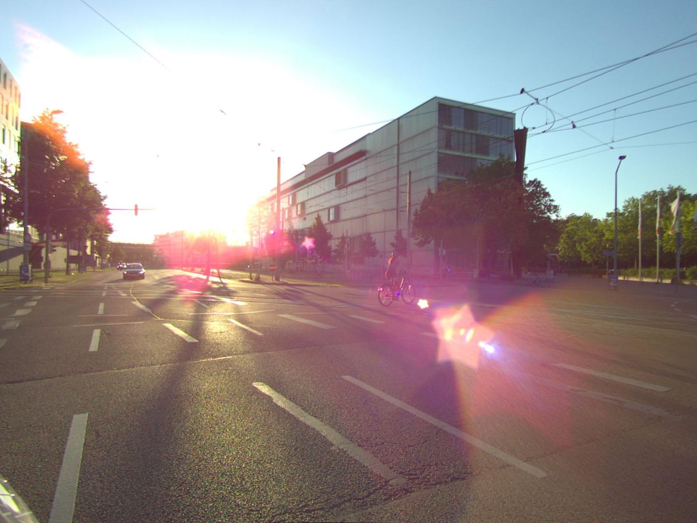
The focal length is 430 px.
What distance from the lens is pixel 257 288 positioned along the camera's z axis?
2436 cm

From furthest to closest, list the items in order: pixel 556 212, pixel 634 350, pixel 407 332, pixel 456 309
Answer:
pixel 556 212 > pixel 456 309 > pixel 407 332 > pixel 634 350

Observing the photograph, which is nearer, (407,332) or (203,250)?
(407,332)

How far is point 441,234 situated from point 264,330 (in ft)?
143

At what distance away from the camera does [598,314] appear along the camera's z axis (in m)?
12.9

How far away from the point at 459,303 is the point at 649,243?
68976 millimetres

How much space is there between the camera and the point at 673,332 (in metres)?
9.25

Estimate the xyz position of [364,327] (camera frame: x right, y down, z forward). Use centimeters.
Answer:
(34, 142, 959)

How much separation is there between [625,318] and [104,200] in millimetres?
38296

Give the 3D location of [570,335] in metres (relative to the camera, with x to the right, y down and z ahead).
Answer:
(4.32, 1.40, 8.63)

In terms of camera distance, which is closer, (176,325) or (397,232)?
(176,325)

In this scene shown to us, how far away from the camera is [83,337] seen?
8.40m

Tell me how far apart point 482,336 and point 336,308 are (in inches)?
226

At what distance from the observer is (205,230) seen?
53.2 m

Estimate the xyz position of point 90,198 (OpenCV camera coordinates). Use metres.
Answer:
(-21.84, -5.18, 36.01)

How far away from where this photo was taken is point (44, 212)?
113ft

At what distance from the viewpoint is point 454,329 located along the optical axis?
938cm

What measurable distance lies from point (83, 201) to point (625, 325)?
37529 millimetres

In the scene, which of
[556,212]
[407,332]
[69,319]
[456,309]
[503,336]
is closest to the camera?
[503,336]

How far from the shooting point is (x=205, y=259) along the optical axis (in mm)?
57492

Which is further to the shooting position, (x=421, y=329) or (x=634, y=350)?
(x=421, y=329)

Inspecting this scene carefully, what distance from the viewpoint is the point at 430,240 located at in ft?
180

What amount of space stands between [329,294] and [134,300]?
8.17 metres
